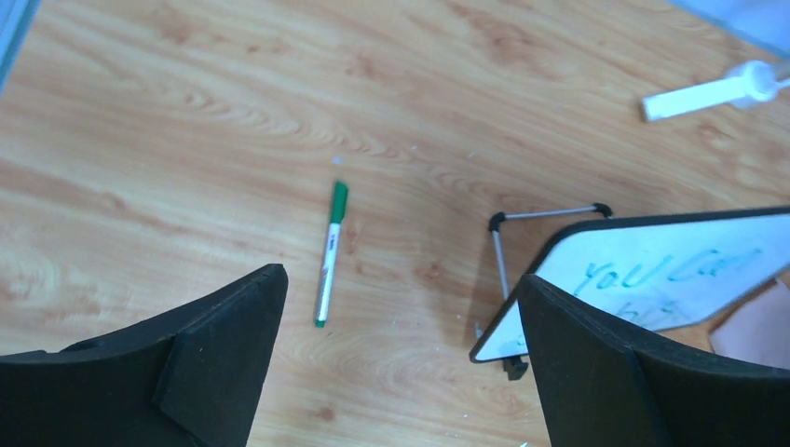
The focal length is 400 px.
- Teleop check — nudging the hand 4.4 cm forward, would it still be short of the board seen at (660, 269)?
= Yes
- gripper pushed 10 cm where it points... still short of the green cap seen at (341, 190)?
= Yes
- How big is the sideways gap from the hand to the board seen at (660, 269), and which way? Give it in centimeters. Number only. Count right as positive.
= +20.2
